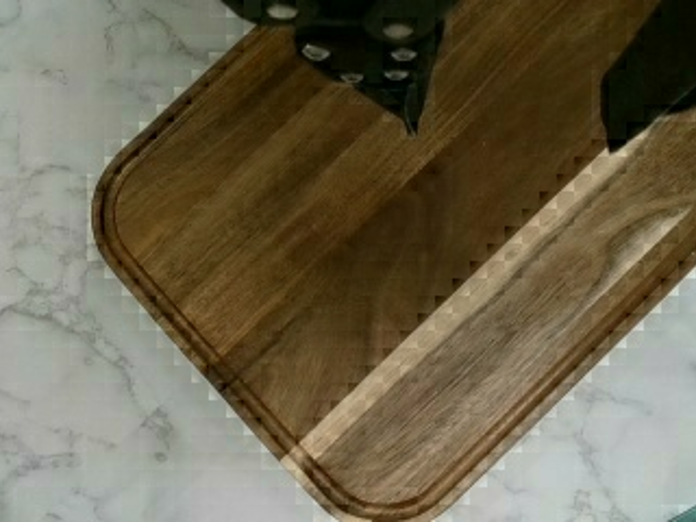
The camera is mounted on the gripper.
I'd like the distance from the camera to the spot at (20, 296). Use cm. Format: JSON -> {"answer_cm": 45.6}
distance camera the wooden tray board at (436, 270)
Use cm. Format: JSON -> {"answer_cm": 41.7}
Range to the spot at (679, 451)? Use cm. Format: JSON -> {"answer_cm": 39.8}
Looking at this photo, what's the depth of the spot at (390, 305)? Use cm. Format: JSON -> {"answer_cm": 41.8}
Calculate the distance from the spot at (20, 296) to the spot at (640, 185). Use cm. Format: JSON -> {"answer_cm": 40.6}
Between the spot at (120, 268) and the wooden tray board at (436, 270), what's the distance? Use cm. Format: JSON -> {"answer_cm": 20.3}
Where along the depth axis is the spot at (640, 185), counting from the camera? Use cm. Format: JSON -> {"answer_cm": 41.0}
